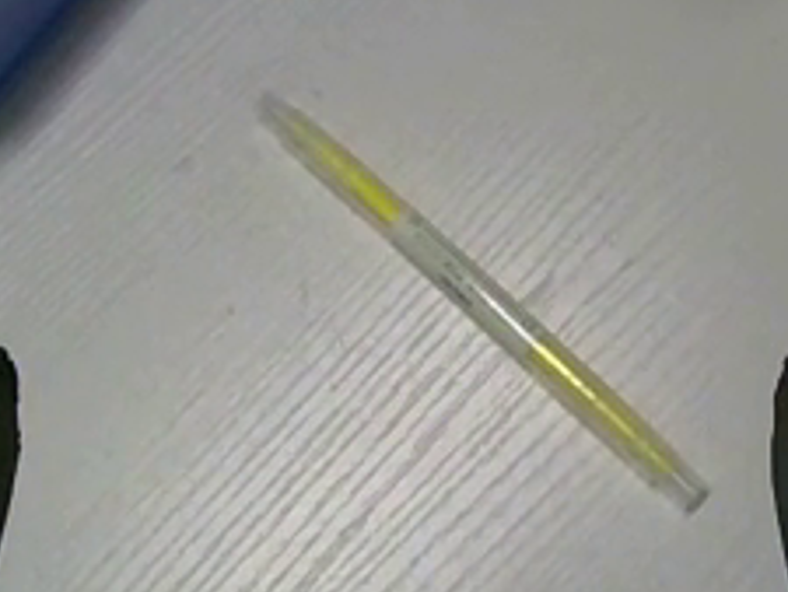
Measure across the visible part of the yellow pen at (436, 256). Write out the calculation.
True span ≈ 15.7 cm
Edges: (263, 96), (703, 503)
Span in pixels = √((703 − 263)² + (503 − 96)²) = 599 px
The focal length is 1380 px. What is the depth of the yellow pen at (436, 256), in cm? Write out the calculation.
Distance from the camera = focal length × true span / span in pixels = 1380 × 15.7 / 599 = 36.2 cm
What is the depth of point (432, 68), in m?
0.375
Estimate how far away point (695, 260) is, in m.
0.349
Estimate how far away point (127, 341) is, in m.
0.356
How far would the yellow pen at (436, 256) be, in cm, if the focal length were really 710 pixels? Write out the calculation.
Distance from the camera = focal length × true span / span in pixels = 710 × 15.7 / 599 = 18.6 cm
